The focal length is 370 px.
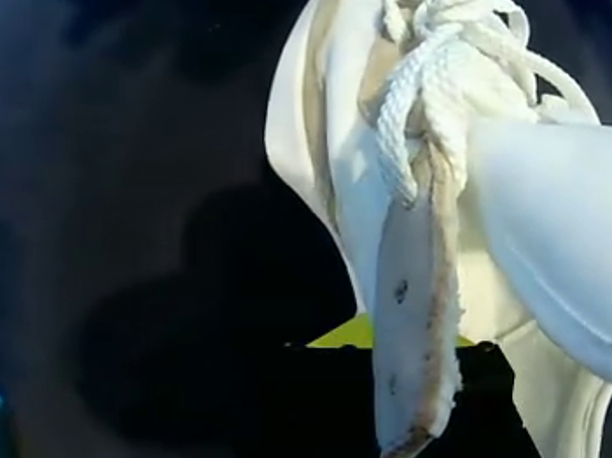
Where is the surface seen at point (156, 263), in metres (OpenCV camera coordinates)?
(-0.098, 0.025, 0.228)

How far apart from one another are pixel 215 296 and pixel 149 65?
0.166 meters

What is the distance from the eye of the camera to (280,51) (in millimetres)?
240

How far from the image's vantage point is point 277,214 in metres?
0.233

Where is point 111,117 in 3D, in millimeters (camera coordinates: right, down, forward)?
(-145, -70, 232)

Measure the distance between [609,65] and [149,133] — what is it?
0.429 meters

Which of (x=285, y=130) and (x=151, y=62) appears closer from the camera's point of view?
(x=285, y=130)

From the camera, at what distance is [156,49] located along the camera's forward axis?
23.7 centimetres

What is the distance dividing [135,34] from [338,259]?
22.6 centimetres

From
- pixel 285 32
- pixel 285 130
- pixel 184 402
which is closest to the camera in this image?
pixel 285 130

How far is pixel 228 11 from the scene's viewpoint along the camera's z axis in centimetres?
24.1

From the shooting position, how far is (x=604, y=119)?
0.251 meters

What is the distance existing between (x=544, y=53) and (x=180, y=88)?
307mm

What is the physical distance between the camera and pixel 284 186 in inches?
9.20

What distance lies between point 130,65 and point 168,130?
6.5 centimetres

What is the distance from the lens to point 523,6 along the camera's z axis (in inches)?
10.02

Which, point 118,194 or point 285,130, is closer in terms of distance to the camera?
point 285,130

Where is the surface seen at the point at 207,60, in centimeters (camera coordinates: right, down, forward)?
(-7.5, -11.4, 23.8)

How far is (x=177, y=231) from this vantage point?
0.230 metres

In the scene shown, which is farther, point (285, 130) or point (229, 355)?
point (229, 355)

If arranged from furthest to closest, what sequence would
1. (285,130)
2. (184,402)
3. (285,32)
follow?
(285,32), (184,402), (285,130)

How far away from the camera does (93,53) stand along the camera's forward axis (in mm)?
235

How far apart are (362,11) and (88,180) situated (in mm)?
217
